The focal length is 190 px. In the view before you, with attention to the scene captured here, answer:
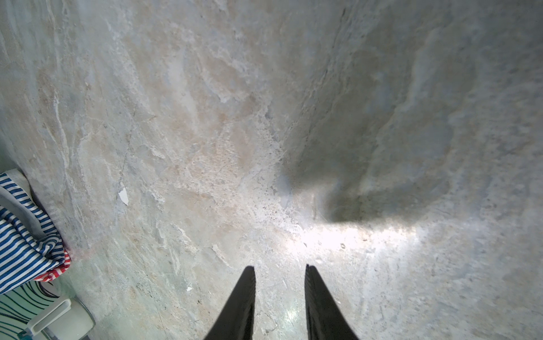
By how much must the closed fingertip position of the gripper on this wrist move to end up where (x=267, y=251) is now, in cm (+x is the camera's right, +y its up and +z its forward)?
(-0.7, -0.6, 4.2)

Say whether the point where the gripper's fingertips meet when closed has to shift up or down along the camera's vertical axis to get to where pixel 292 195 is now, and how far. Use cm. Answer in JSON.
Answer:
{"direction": "up", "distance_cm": 3.5}

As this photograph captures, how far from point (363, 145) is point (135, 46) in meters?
0.15

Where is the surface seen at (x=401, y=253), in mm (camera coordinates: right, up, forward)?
(63, -42, 98)

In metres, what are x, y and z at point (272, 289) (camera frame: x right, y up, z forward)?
(-0.005, -0.088, 0.148)

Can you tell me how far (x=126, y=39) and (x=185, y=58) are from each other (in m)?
0.05

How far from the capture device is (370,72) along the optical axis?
3.12 inches

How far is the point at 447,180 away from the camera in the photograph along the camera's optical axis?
3.17 inches

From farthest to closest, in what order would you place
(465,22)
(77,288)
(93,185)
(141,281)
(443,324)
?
(77,288), (141,281), (93,185), (443,324), (465,22)

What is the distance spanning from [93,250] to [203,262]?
23.6 centimetres

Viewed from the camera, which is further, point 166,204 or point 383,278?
point 166,204

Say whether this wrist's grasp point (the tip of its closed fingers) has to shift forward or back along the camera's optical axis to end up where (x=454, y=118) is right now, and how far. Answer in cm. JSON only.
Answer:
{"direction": "back", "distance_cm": 2.1}

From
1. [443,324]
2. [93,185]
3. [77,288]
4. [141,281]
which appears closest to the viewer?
[443,324]

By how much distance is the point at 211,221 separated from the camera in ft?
0.50

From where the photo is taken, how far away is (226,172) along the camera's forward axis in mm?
129

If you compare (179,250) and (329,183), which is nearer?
(329,183)

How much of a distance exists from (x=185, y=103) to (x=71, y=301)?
571mm

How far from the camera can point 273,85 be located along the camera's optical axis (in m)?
0.10

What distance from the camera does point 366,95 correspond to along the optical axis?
83 mm

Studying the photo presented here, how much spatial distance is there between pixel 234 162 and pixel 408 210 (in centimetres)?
9.8

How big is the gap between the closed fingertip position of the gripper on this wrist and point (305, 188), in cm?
4.5

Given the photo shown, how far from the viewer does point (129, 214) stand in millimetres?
202

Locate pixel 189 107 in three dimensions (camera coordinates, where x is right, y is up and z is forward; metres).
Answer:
(-0.058, 0.036, 0.124)

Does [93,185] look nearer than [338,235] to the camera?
No

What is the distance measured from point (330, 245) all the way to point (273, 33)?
11.0cm

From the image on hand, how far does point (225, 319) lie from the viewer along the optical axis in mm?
64

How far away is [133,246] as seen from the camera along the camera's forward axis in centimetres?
22.3
